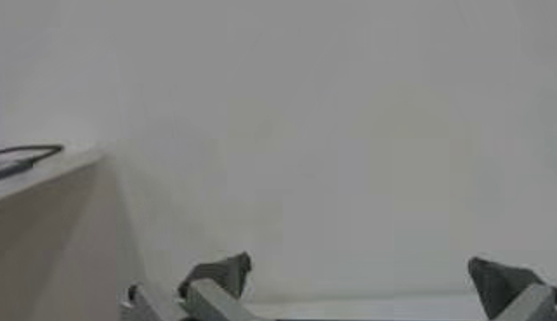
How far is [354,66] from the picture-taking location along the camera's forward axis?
2.177 feet

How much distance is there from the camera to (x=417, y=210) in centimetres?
67.9

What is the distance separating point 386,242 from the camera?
0.692 metres

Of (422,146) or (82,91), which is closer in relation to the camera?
(422,146)

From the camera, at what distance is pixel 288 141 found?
0.692 metres

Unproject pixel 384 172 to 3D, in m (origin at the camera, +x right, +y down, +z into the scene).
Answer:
(0.128, 0.014, 0.678)

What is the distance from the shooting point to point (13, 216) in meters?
0.767

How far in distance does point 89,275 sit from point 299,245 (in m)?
0.273

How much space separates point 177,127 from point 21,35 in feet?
0.737

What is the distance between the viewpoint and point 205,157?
713mm

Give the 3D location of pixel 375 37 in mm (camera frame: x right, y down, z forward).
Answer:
(115, -144, 654)

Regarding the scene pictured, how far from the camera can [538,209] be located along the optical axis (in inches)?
25.71

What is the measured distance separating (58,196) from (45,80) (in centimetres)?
14.6

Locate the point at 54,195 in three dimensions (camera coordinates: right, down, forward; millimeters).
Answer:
(-277, 42, 752)

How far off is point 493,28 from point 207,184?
0.390 metres

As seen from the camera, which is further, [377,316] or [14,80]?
[14,80]

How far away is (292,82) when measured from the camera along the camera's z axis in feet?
2.228

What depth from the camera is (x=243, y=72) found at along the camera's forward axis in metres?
0.687

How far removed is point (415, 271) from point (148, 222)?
337 millimetres

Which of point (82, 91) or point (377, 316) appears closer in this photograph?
point (377, 316)

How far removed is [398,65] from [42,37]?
43.6 cm
